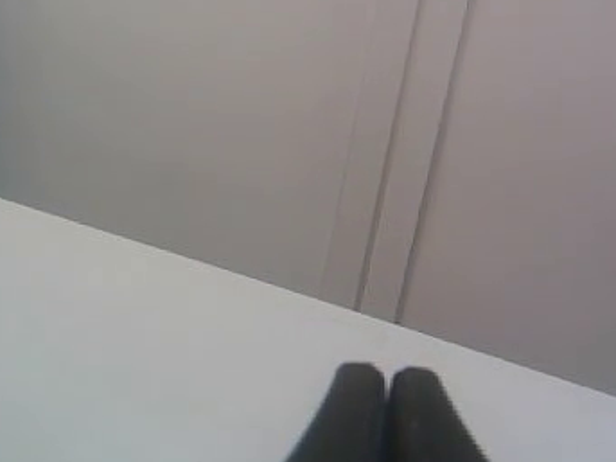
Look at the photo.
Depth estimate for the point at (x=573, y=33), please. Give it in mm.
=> 1043 mm
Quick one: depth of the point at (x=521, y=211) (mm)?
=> 1156 mm
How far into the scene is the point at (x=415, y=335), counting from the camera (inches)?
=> 33.5 in
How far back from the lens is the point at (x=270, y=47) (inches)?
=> 47.4 in
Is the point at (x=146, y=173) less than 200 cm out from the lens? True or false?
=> True
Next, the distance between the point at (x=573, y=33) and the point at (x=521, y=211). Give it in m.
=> 0.245 m
